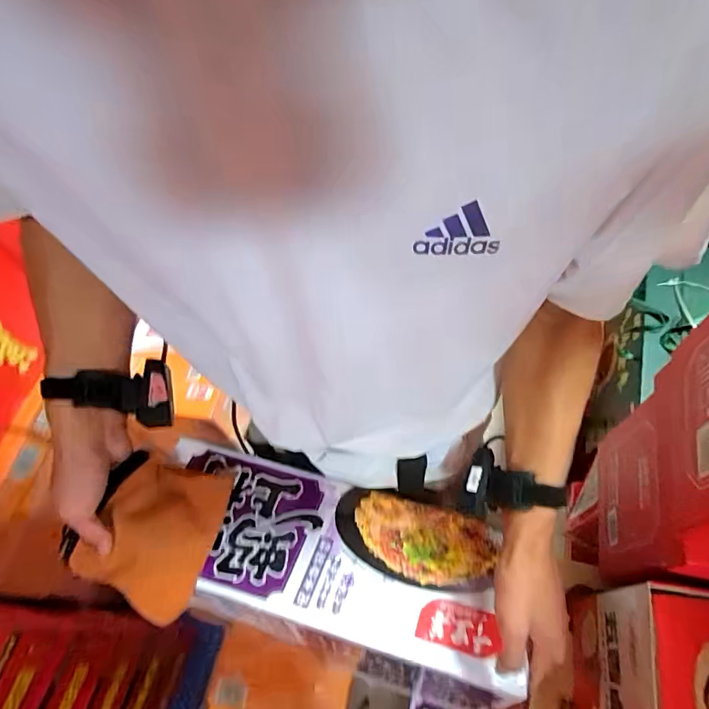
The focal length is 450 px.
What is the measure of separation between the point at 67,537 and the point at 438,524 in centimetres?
39.2

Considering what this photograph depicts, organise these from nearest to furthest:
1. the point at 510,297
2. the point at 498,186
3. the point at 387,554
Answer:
the point at 498,186, the point at 510,297, the point at 387,554

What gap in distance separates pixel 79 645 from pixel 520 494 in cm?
92.6

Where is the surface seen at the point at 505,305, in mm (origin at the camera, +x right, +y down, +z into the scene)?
(99, -30, 286)

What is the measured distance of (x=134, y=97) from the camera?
22.5 centimetres

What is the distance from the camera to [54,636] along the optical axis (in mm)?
798

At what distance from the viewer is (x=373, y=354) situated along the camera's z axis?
13.11 inches

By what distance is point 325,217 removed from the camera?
0.823ft

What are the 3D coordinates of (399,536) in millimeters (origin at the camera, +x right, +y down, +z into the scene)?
(54, 217, 505)

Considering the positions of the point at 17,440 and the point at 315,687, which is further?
the point at 17,440

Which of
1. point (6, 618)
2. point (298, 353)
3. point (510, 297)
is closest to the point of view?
point (510, 297)

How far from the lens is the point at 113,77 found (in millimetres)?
224

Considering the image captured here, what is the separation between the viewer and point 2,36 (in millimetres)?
228

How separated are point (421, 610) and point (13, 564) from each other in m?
0.835

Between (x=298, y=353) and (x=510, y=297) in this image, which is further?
(x=298, y=353)

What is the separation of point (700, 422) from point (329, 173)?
39.3 cm

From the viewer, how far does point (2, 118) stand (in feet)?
0.863

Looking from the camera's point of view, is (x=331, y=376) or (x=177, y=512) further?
(x=177, y=512)

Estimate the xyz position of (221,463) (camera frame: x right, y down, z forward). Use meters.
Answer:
(-0.170, 0.147, 0.592)

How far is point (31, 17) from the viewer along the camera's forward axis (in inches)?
8.48

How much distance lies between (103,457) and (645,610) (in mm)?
572

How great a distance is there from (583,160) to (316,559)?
459mm

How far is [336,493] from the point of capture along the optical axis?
1.790 ft
